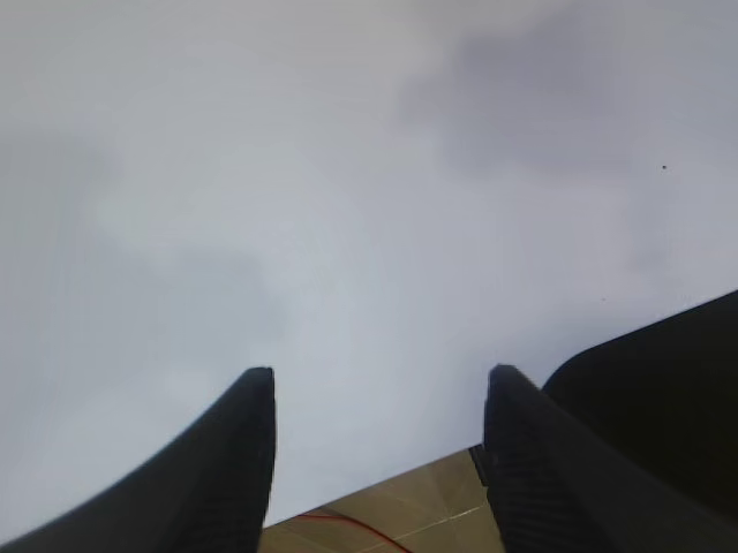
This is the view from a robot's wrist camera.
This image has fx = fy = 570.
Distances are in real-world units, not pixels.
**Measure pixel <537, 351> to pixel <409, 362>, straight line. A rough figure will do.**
7 cm

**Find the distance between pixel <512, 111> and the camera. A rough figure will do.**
29 cm

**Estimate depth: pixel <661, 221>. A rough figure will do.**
29 cm

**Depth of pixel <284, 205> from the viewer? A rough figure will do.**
30 cm

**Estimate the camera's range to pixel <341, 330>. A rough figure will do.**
30 cm

